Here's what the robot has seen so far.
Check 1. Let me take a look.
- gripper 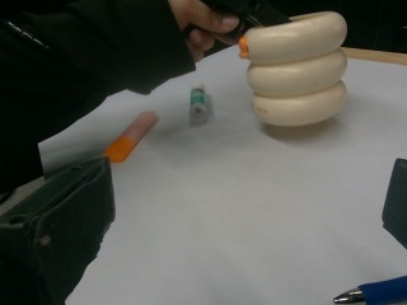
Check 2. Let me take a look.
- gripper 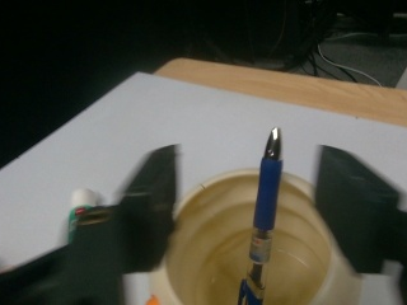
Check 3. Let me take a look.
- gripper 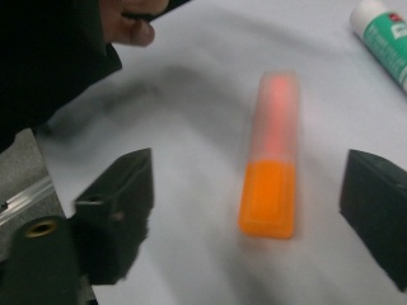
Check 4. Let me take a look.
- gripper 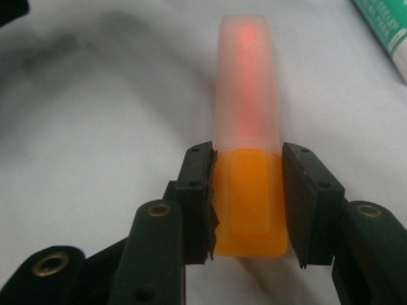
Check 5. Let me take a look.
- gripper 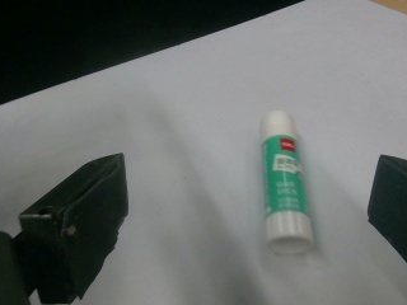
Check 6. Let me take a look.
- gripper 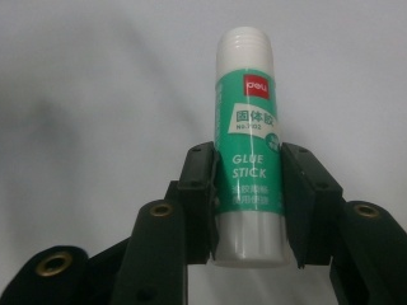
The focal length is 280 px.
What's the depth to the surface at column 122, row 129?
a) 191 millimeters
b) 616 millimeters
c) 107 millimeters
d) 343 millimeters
a
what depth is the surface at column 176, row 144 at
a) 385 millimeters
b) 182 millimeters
b
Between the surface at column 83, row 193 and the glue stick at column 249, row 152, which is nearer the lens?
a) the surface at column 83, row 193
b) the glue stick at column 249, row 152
b
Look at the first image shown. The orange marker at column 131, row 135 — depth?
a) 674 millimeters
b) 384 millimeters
b
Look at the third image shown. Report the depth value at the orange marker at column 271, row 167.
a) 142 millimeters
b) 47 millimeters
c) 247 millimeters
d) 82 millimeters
a
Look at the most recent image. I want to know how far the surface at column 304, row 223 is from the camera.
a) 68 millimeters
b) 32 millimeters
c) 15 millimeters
a
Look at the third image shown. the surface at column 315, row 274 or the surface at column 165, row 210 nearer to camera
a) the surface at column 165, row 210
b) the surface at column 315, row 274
b
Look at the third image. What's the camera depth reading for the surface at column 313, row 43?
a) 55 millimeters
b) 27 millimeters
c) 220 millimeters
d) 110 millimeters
c
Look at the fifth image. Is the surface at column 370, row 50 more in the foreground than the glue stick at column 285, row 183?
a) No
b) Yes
a
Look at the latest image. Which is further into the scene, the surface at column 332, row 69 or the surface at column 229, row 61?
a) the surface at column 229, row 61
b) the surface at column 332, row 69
b
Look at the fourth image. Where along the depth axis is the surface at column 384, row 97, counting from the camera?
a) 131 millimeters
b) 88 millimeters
a
